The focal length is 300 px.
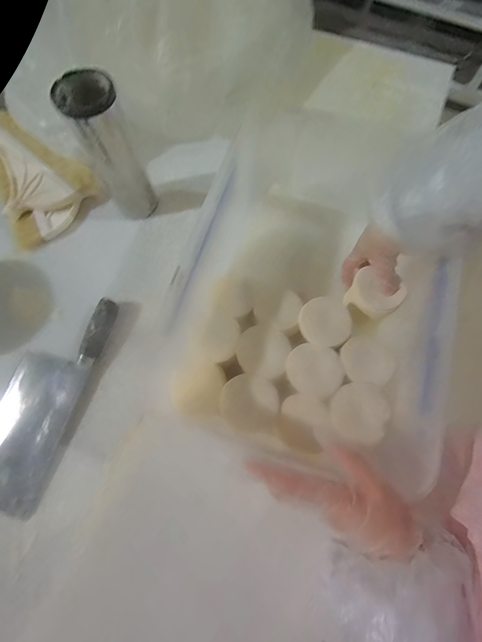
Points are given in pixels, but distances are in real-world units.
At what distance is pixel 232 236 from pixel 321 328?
189 millimetres

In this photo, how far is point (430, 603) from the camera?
0.195m

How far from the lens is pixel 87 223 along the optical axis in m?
0.516

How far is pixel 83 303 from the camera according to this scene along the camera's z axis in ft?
1.585

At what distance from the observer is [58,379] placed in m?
0.438

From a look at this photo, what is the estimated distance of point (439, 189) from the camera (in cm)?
28.1

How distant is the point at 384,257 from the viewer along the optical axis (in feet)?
1.246

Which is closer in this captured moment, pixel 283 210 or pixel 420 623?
pixel 420 623

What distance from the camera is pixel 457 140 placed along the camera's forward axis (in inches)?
10.64

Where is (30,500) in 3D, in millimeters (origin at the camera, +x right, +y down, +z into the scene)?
(-273, 233, 384)

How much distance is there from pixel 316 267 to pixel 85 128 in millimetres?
372

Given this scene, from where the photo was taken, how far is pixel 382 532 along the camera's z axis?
22.4 cm

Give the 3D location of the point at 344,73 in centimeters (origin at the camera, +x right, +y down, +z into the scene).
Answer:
(23.0, -55.2, 65.9)

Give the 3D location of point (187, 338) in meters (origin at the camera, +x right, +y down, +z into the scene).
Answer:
(-0.069, 0.022, 0.379)

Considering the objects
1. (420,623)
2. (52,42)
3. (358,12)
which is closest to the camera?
(420,623)

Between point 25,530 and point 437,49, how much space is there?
3.079m

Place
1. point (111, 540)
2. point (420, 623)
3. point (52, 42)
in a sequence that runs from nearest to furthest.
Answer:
point (420, 623) < point (111, 540) < point (52, 42)

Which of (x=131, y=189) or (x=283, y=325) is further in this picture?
(x=131, y=189)

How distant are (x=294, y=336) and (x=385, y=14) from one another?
8.176ft

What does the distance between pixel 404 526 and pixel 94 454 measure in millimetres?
375

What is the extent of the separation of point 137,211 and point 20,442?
0.395 metres

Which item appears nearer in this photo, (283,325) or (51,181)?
(283,325)

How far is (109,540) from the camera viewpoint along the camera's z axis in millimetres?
365
